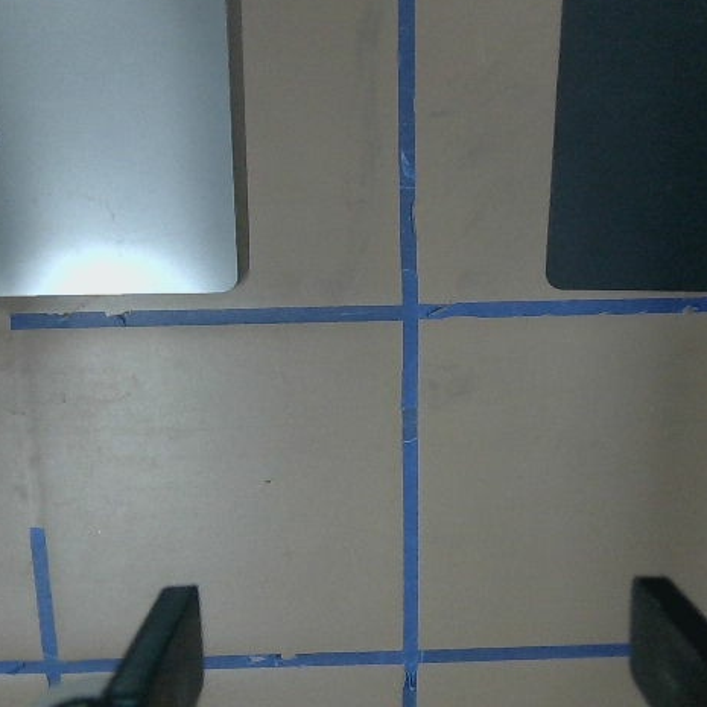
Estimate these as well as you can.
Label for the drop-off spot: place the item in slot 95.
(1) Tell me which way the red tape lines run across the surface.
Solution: The tape lines are blue, not red, and they run both up and down and side to side.
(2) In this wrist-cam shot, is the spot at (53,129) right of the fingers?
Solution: no
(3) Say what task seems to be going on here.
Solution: Possibly positioning a gripper over a taped grid
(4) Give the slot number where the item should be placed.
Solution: The item should be placed in slot 95.
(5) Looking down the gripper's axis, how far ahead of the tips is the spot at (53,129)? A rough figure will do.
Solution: 0.27 m
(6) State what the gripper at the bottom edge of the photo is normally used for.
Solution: Grasping and moving objects
